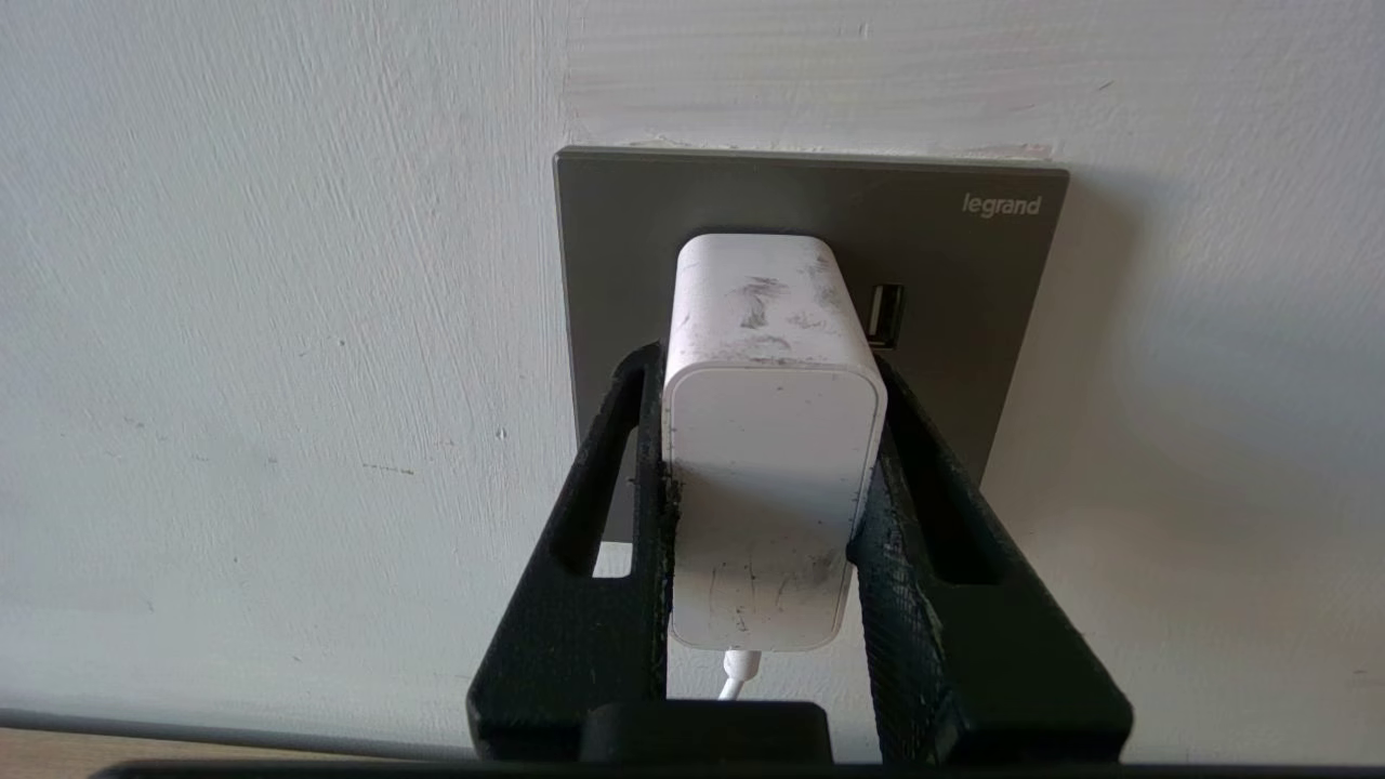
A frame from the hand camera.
Vertical direction of the white adapter from the dark grey wall socket in the frame: down
To reach the horizontal middle of the picture, the dark grey wall socket must slide left.
